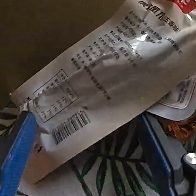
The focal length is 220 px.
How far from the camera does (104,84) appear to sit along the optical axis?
11.9 cm

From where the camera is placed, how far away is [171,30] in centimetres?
11.3

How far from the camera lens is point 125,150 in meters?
0.128

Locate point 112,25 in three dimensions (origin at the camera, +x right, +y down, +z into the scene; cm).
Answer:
(1.0, -4.6, 13.4)

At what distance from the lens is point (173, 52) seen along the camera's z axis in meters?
0.107

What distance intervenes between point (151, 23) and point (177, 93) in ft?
0.146

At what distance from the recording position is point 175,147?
0.295ft

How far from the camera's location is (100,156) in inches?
5.15

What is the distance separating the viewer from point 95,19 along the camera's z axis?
0.514 ft

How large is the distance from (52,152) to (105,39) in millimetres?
75

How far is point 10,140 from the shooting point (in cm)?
9.1

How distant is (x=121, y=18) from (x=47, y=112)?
0.075 metres

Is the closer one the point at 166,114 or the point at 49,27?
the point at 166,114

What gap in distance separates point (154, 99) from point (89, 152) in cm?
5.3

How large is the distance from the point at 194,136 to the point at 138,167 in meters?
0.038

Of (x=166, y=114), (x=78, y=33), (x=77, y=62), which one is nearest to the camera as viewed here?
(x=166, y=114)

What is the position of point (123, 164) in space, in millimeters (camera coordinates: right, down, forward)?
(15, 40, 125)

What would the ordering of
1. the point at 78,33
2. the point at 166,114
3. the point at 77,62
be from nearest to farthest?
1. the point at 166,114
2. the point at 77,62
3. the point at 78,33

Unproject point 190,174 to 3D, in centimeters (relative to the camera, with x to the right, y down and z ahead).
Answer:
(3.6, 3.1, 7.7)

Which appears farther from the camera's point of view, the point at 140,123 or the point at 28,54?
the point at 28,54

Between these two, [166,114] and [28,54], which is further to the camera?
[28,54]

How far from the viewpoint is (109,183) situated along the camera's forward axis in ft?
0.399

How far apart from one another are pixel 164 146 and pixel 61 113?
0.203ft
